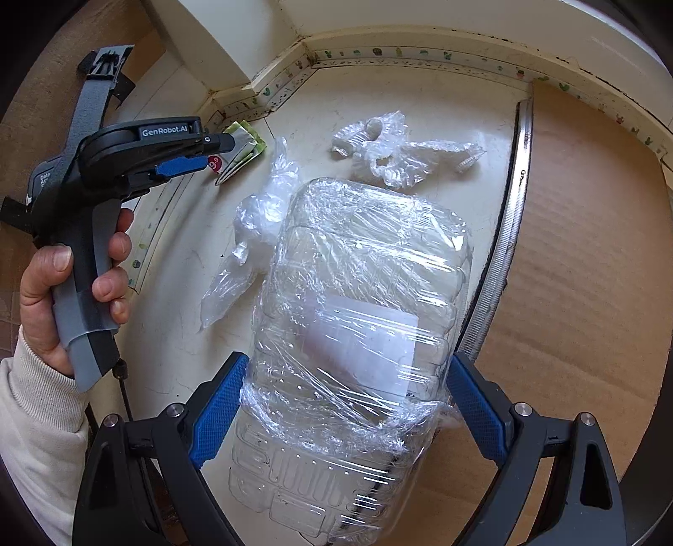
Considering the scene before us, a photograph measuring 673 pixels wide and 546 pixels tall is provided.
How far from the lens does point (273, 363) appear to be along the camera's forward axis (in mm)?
114

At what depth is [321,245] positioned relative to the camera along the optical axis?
4.71 inches

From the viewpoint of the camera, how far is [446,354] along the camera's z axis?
0.105 metres

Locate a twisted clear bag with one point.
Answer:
(253,235)

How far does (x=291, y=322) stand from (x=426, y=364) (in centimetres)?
6.2

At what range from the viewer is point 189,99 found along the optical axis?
0.823 ft

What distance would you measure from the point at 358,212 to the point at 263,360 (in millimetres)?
84

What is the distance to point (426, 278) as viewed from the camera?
0.355ft

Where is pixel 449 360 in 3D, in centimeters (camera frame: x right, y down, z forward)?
(4.9, 3.4, 10.6)

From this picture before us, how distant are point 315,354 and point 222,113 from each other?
388mm

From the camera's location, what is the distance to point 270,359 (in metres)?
0.115

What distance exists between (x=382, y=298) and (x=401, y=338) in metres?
0.019

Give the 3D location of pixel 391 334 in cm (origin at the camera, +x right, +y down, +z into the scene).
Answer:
(2.1, 2.0, 10.6)

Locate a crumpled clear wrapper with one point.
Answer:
(395, 155)

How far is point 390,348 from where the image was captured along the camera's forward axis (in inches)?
4.13

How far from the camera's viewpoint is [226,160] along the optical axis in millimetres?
247
